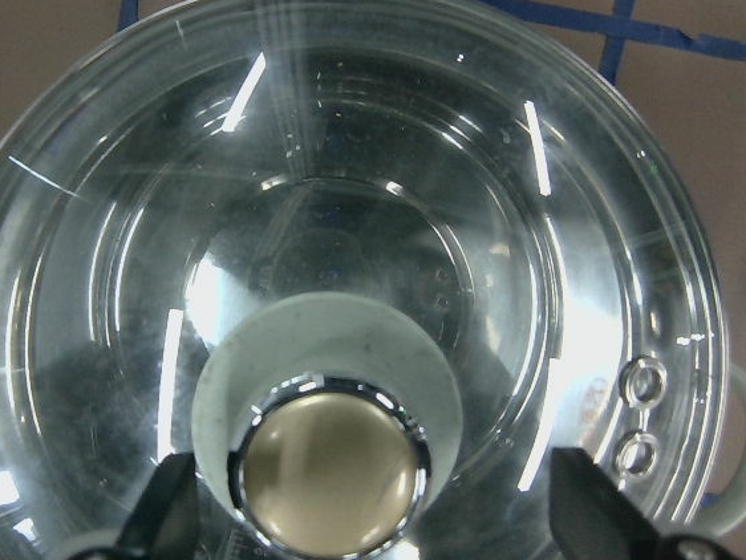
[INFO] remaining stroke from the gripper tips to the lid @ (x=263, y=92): 0.048 m.
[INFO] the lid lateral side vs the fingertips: Left.
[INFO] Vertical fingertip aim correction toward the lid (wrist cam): Up.
